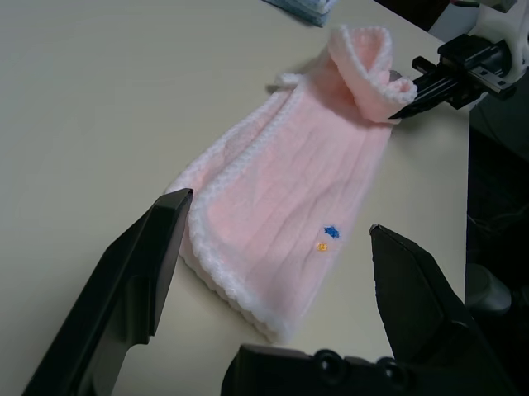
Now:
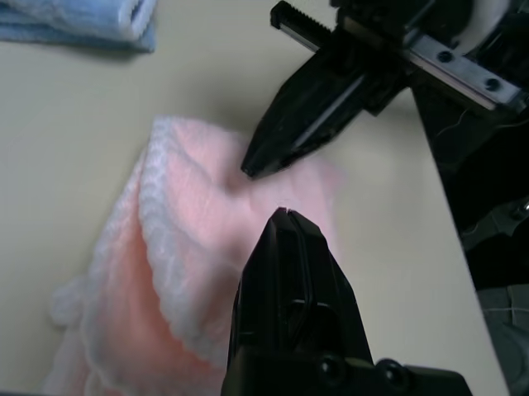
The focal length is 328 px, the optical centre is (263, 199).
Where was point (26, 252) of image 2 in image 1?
[261, 49]
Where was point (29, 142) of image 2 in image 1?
[267, 15]
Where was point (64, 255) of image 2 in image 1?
[274, 57]
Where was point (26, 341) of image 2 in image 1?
[256, 75]
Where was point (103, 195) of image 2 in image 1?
[293, 46]
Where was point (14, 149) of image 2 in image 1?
[261, 15]
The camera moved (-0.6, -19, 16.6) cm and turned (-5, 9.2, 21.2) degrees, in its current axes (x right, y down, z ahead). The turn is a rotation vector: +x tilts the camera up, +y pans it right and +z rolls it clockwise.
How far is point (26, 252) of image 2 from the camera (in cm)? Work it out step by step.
In image 1: (261, 49)
Lens distortion: small
Without the rotation = (261, 49) rotated by (5, -9.2, -21.2) degrees = (144, 30)
Parallax in y = 30 - 252 = -222 px
Pixels from centre = 30 - 199 = -169 px
Depth = (focal length × move down - pixels from centre × move ahead) / parallax = (328 × (-19) - (-169) × 16.6) / (-222) = (-6232 - (-2805.4)) / (-222) = -3426.6 / (-222) = 15.4 cm
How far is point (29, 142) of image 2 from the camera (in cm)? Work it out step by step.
In image 1: (267, 15)
Lens distortion: small
Without the rotation = (267, 15) rotated by (5, -9.2, -21.2) degrees = (135, -8)
Parallax in y = -8 - 142 = -150 px
Pixels from centre = -8 - 199 = -207 px
Depth = (focal length × move down - pixels from centre × move ahead) / parallax = (328 × (-19) - (-207) × 16.6) / (-150) = (-6232 - (-3436.2)) / (-150) = -2795.8 / (-150) = 18.6 cm
